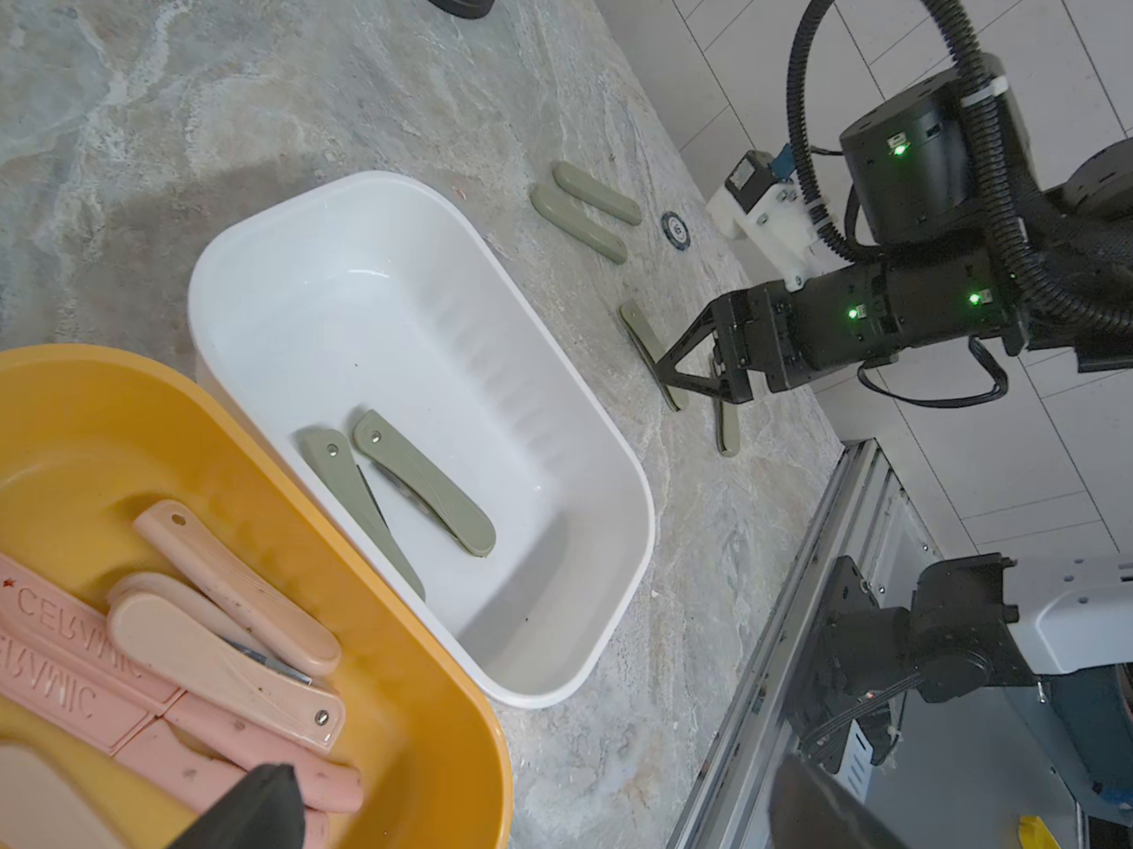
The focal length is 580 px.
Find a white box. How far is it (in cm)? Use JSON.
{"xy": [632, 483], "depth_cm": 33.9}
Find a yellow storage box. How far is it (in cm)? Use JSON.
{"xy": [451, 717], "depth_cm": 24.7}
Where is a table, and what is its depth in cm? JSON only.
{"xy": [495, 123], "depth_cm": 44.9}
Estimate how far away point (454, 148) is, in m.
0.41
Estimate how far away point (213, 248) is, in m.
0.22
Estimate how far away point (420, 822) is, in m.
0.25
